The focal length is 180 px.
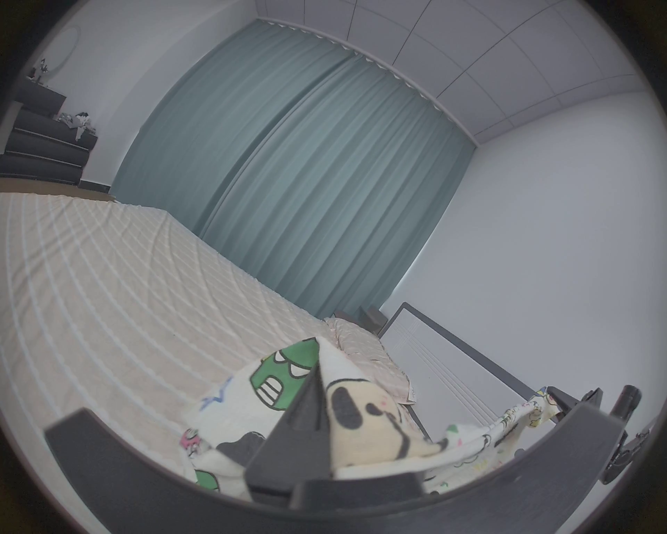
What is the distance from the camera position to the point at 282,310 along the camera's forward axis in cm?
102.4

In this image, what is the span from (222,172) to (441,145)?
7.092 feet

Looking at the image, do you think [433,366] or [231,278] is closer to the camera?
[433,366]

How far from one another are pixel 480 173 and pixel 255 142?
2115mm

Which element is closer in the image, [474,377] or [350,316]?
[474,377]

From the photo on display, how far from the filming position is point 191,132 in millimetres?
1172

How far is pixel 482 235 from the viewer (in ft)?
3.33

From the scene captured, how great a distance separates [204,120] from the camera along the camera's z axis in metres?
1.17

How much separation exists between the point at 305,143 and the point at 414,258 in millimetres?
1445

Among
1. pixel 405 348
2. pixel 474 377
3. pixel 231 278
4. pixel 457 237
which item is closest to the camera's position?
pixel 474 377

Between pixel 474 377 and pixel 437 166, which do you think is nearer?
pixel 474 377

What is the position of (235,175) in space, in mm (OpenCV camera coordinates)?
(-822, -771, 1312)

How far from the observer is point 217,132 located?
4.002 ft

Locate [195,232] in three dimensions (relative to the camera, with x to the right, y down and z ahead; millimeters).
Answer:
(-1198, -300, 1332)

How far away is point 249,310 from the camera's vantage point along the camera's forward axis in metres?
0.79

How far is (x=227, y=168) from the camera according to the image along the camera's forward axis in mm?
1291

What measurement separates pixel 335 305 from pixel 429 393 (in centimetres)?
108.4

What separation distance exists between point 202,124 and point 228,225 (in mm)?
1063

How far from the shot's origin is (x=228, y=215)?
1.36 meters

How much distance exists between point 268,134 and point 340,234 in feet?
3.58

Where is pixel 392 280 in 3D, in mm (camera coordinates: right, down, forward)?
(565, 129, 1642)

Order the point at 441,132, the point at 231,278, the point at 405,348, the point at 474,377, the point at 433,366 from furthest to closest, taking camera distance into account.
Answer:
the point at 441,132, the point at 405,348, the point at 231,278, the point at 433,366, the point at 474,377

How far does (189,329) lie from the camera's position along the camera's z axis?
44.6 centimetres
